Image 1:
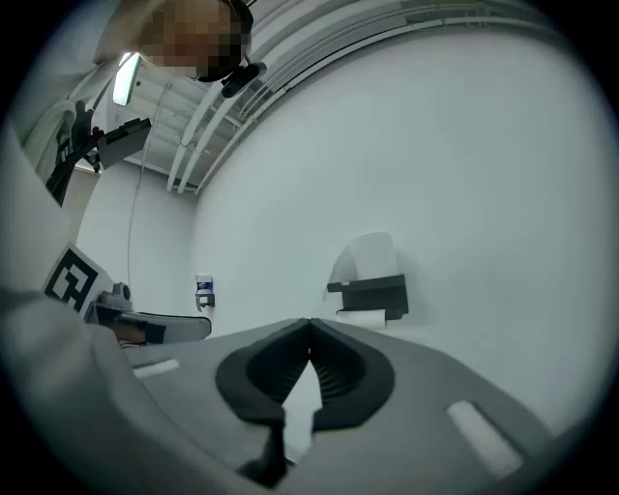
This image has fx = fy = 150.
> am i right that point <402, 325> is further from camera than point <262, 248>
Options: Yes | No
No
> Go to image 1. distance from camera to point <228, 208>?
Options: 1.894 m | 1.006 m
1.006 m
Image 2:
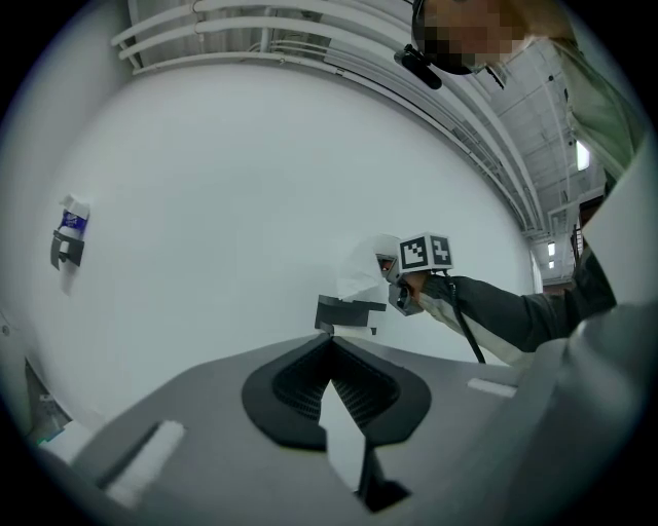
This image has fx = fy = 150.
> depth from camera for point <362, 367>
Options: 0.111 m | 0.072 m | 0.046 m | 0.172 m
0.072 m
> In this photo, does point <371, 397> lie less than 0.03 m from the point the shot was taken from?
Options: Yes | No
No
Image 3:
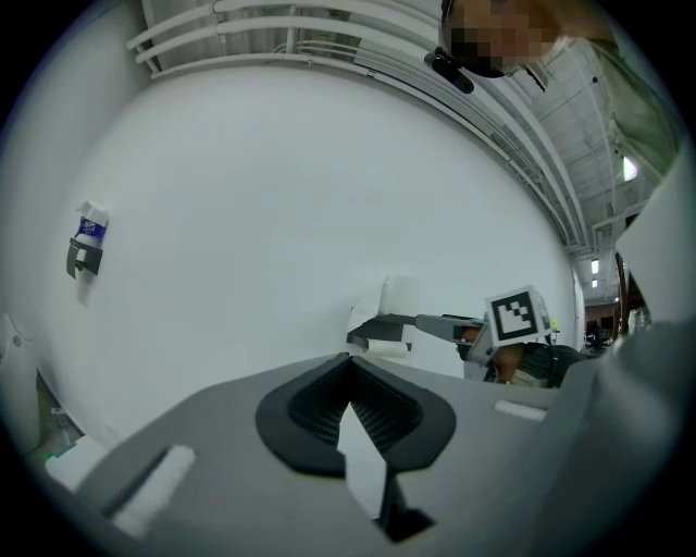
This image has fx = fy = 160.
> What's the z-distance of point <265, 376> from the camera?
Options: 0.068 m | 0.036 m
0.068 m
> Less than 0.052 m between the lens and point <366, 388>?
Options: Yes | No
No
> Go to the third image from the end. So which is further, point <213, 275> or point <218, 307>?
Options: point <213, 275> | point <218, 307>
point <213, 275>
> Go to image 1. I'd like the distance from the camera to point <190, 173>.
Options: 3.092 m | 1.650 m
1.650 m
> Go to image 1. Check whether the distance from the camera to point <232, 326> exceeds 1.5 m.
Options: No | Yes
No
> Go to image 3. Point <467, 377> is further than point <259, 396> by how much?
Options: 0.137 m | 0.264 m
0.137 m
